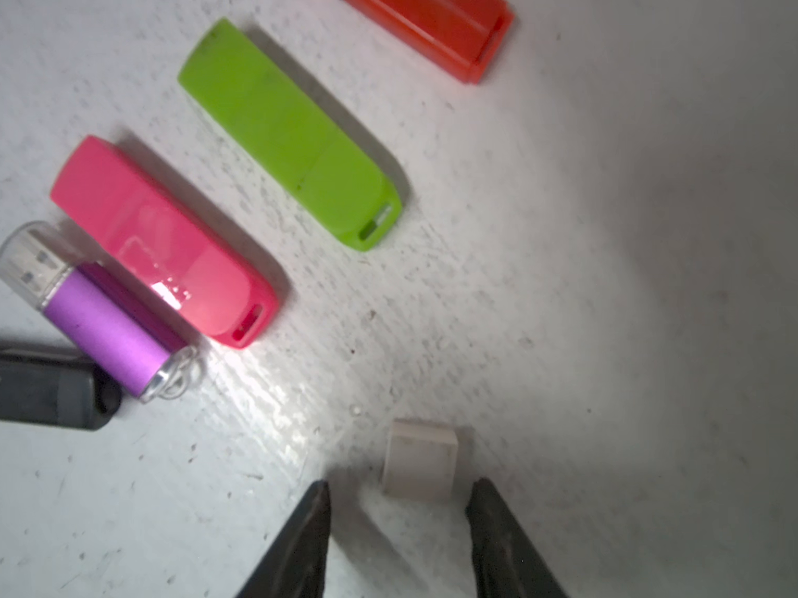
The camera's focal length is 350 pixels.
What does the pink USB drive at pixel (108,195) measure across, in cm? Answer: 1.9 centimeters
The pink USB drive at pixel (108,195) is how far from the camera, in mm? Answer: 82 millimeters
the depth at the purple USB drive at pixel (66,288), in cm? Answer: 8.5 centimeters
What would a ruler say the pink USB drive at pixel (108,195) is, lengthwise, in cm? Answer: 5.8 centimeters
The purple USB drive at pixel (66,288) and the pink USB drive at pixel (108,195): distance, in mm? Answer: 24 millimeters
